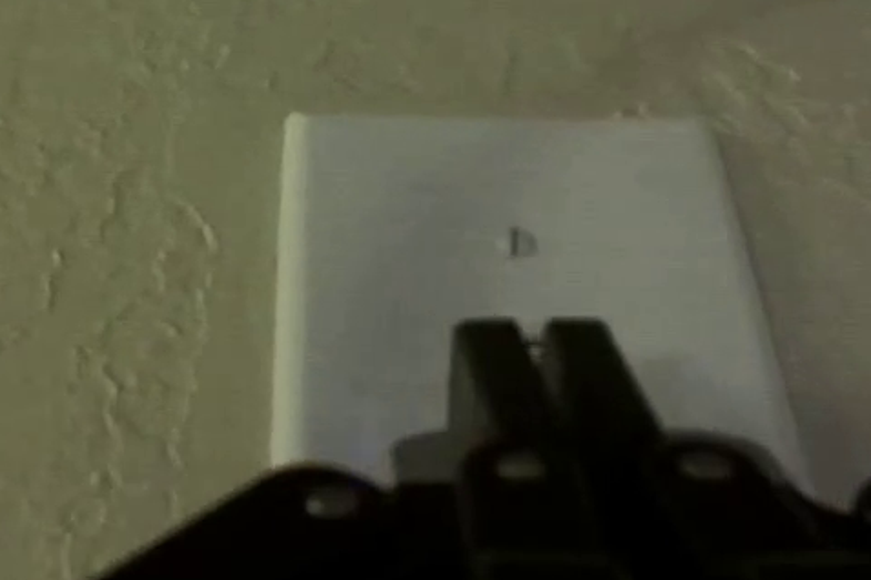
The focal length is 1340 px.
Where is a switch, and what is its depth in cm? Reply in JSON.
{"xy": [427, 254], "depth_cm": 23.0}
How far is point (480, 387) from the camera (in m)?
0.149
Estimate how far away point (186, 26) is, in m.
0.275
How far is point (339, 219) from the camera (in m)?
0.236
